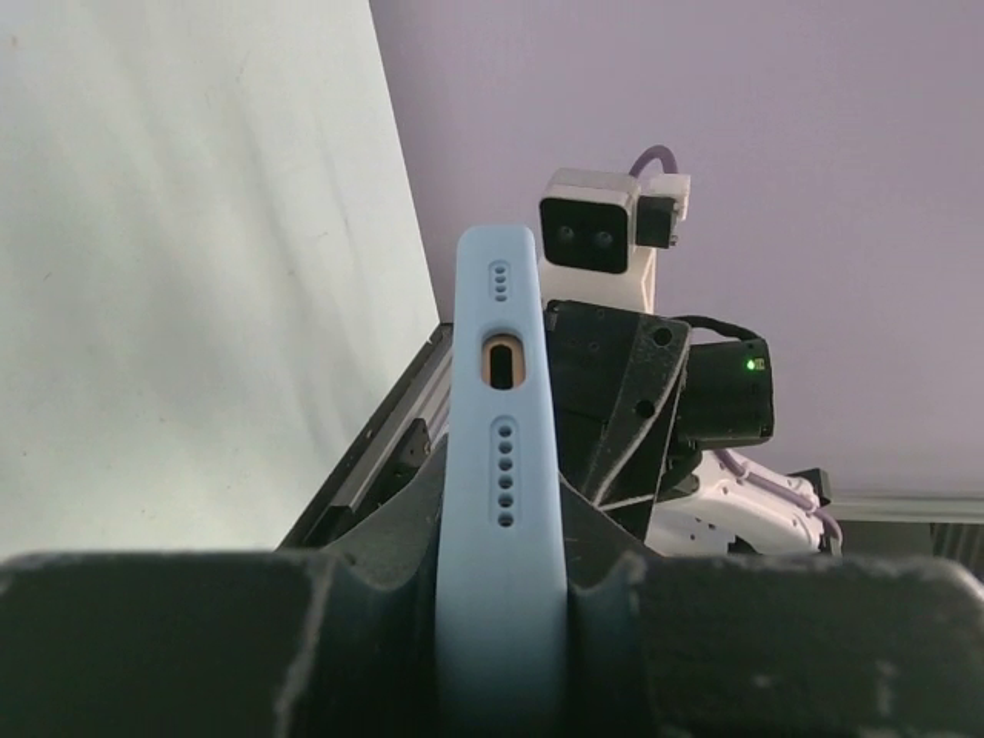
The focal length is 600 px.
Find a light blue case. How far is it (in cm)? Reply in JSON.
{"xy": [500, 618], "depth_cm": 6.9}
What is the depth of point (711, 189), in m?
0.695
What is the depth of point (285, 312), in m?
0.452
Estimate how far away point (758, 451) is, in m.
0.874
